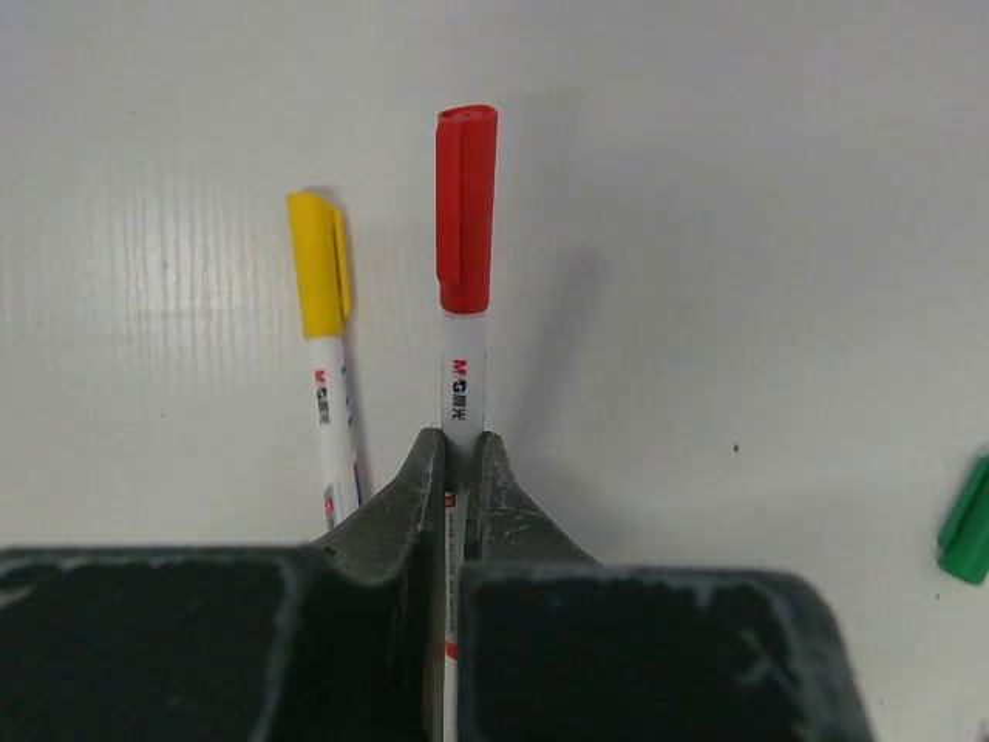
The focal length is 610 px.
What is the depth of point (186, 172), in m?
0.180
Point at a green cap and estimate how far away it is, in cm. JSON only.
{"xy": [963, 540], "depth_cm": 17.8}
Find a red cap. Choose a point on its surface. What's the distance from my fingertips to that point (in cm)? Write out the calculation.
Where the fingertips would meet: pixel (497, 451), depth ≈ 14.9 cm
Red cap: pixel (469, 127), depth ≈ 11.3 cm
Ahead = object depth - fingertip depth = 11.3 - 14.9 = -3.6 cm
Right of the fingertips ≈ -0.6 cm
Down from the fingertips ≈ -6.5 cm
Total distance = √(ahead² + right² + down²) = √((-3.6)² + (-0.6)² + (-6.5)²) = 7.5 cm
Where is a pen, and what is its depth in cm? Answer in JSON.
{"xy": [320, 277], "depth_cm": 17.2}
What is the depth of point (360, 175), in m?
0.183
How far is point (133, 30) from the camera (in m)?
0.183
